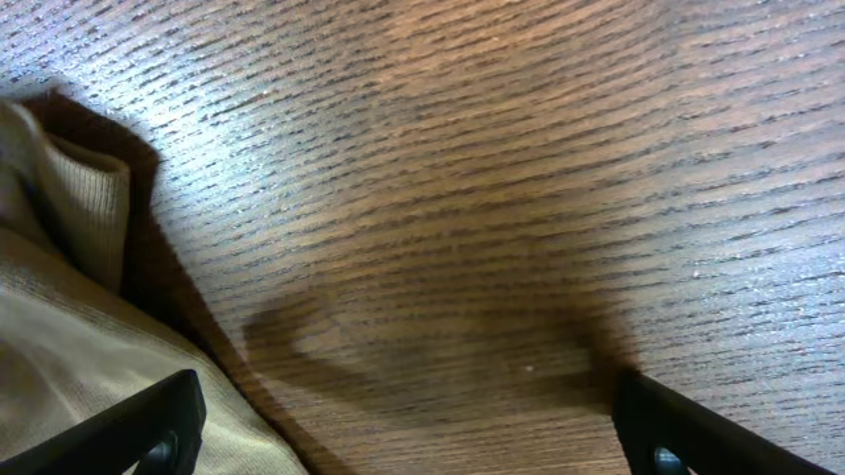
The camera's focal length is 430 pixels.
Question: What tool-frame translation puts the tip on the garment seen at (86, 350)?
(A) 79 millimetres left, 4 millimetres up, 9 millimetres forward (B) 79 millimetres right, 4 millimetres up, 9 millimetres forward
Answer: A

